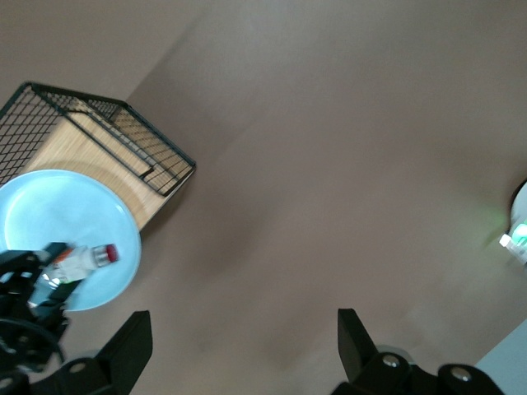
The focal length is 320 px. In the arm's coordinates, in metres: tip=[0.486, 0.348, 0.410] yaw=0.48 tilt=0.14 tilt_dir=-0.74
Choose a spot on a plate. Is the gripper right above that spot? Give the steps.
Plate: pixel (48, 206)
Where the gripper would land: (245, 175)
Error right in the image: about -0.244 m
Error up in the image: about -0.003 m
Image right, in the arm's axes = (cos(yaw), sin(yaw)) = (cos(0.48), sin(0.48)) = (0.887, 0.462)
Image up, in the arm's axes = (-sin(yaw), cos(yaw)) = (-0.462, 0.887)
Move = error right * image right + error up * image up = -0.244 * (0.887, 0.462) + (-0.003) * (-0.462, 0.887) = (-0.215, -0.115) m
Goal = tip + move = (0.486, 0.348) + (-0.215, -0.115) = (0.271, 0.233) m
Length of the move = sqrt((-0.215)^2 + (-0.115)^2) = 0.244 m
Lined up (within 0.02 m)? 0.244 >= 0.02, so no
